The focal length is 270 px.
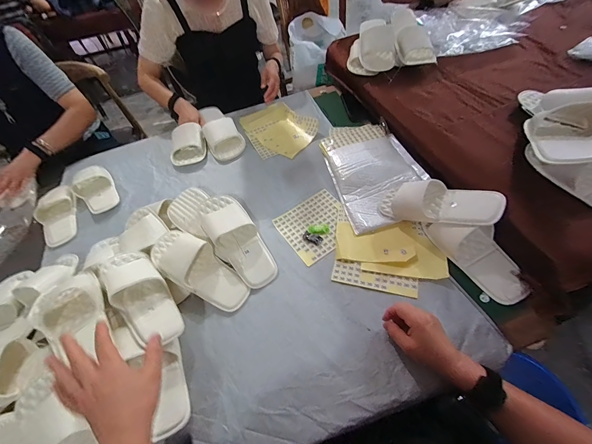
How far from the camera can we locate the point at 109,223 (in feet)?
2.459

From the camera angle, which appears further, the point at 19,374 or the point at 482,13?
the point at 482,13

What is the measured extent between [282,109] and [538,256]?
0.814 m

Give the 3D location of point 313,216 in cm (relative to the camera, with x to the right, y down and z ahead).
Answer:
(4.4, -1.3, 67.7)

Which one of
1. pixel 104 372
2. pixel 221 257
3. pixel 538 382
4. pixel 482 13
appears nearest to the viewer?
pixel 104 372

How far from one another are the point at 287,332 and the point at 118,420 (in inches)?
10.96

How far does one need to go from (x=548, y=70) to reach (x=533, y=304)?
0.680 meters

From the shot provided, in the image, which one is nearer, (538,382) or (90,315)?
(90,315)

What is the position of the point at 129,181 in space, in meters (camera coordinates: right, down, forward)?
(-0.510, -0.123, 0.835)

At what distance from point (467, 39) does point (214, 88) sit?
0.852 m

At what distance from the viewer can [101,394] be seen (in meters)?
0.318

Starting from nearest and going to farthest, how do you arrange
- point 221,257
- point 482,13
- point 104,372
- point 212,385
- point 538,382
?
1. point 104,372
2. point 212,385
3. point 221,257
4. point 538,382
5. point 482,13

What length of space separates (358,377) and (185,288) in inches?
14.87

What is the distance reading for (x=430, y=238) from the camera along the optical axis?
23.19 inches

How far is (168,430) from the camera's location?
0.439 m

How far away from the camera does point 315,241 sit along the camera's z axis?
2.064ft

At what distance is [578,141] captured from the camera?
0.484 metres

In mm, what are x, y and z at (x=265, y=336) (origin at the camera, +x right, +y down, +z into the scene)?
(-58, 215, 512)

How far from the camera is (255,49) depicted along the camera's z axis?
1.008 metres

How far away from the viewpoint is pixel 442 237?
566mm

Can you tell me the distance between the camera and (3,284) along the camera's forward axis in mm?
648

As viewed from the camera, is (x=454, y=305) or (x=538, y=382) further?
(x=538, y=382)

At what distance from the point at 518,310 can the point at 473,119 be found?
453 mm
